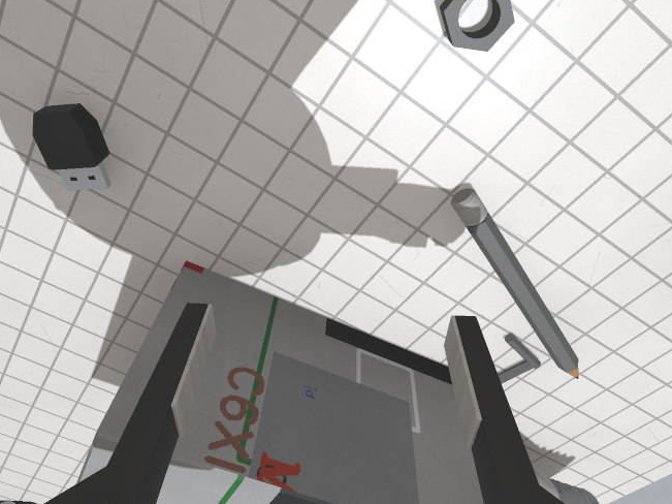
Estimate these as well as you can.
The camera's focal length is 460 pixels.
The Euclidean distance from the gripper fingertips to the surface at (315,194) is 4.8 cm.
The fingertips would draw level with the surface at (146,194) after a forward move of 4.5 cm.
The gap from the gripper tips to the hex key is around 10.9 cm.
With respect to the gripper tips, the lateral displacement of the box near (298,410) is 1.1 cm to the left.
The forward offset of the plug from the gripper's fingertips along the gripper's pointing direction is 3.5 cm.
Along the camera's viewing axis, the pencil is 16.3 cm out.
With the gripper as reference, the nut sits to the right.
